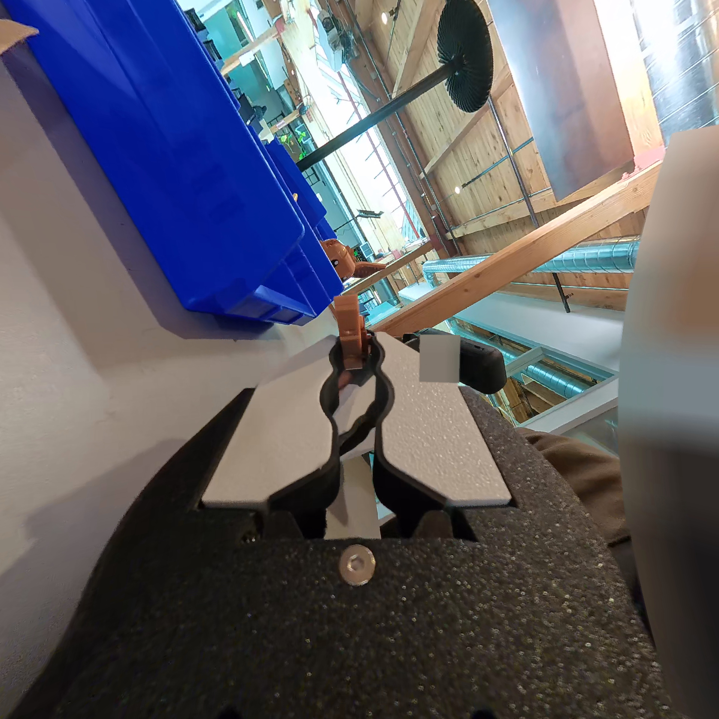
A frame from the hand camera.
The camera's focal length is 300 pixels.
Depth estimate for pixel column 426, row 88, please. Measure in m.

Roughly 1.384m

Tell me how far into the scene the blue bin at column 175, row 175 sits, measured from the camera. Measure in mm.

Roughly 202mm

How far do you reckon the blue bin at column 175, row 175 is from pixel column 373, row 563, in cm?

Roughly 25.1cm

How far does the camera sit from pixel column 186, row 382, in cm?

Roughly 17.5cm

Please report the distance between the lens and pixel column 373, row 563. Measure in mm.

Roughly 50mm

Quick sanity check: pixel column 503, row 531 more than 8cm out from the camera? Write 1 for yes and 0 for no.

0

